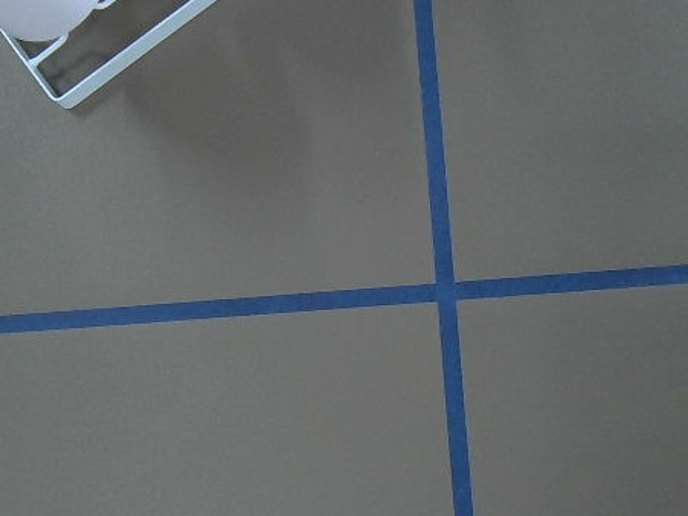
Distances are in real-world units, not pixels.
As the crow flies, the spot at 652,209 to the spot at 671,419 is 11.0 centimetres.
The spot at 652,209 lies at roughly 37.6 centimetres from the camera.
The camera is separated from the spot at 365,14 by 40.0 centimetres.
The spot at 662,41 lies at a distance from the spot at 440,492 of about 26.9 centimetres.
